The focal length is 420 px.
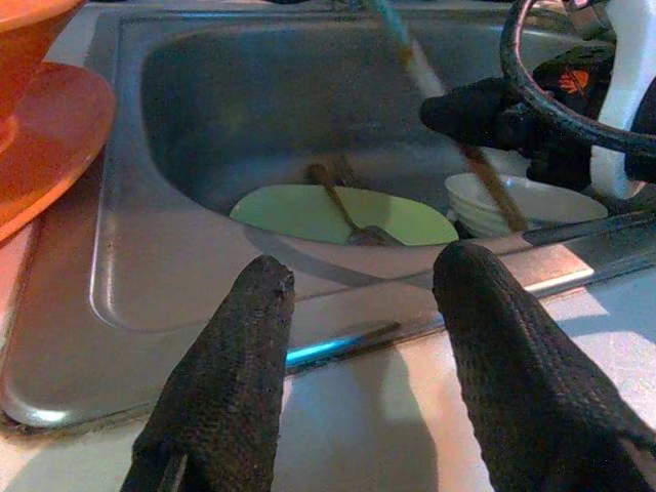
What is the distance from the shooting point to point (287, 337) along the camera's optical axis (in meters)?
0.090

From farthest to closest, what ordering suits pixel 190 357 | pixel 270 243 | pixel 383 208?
1. pixel 383 208
2. pixel 270 243
3. pixel 190 357

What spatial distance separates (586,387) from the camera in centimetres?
5.9

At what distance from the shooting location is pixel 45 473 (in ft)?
0.296

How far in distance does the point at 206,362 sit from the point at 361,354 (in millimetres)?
63

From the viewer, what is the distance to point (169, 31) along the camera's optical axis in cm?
36.1

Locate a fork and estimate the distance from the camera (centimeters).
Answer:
[342,204], 45.7 centimeters

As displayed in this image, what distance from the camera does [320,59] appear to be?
1.430ft

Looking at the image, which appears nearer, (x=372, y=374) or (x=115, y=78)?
(x=372, y=374)

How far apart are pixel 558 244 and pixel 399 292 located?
82 millimetres

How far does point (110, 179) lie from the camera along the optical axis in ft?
0.575

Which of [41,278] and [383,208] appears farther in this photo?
[383,208]

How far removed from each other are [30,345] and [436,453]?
0.110 m

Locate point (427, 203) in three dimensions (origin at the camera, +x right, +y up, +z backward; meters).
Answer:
(0.113, 0.054, -0.483)

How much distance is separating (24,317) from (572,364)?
0.135 m

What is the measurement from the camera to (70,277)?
130mm

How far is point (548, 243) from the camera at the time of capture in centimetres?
16.9

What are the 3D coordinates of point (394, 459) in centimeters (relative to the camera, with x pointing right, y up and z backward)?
(1.6, -5.2, -10.2)
